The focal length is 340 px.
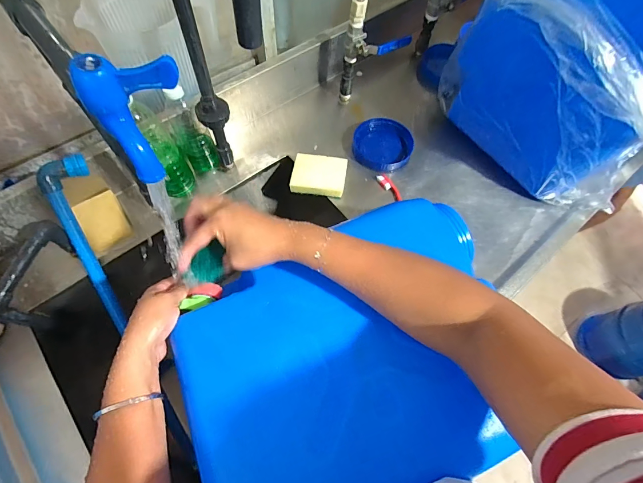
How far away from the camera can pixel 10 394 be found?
1.599 feet

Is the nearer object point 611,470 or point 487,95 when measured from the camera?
point 611,470

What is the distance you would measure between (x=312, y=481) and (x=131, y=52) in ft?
1.964

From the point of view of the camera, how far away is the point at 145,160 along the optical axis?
257mm

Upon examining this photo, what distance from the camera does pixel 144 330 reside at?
1.178ft

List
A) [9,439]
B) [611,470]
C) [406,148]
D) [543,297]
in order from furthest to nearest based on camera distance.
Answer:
[543,297] > [406,148] > [9,439] > [611,470]

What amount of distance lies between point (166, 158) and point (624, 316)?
1.618 metres

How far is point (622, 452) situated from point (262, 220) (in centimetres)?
32.7

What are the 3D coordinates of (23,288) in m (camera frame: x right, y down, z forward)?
(-0.485, 0.076, 0.547)

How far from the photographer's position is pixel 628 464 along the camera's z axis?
0.174 meters

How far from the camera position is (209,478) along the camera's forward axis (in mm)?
320

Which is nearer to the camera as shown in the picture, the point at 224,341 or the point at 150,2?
the point at 224,341

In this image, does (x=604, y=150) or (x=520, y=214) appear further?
(x=520, y=214)

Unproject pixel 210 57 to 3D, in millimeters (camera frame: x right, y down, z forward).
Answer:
(-228, -377, 690)

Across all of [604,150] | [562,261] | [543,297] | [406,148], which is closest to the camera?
[604,150]

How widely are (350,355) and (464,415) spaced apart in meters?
0.125

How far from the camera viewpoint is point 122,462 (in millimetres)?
299

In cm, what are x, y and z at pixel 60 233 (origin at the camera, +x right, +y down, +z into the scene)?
(-41.3, -1.2, 53.1)

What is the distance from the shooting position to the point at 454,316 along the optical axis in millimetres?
305

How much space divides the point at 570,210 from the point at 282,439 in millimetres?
668

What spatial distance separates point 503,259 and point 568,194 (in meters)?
0.181

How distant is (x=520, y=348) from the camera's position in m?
0.252

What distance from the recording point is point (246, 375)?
0.352 metres
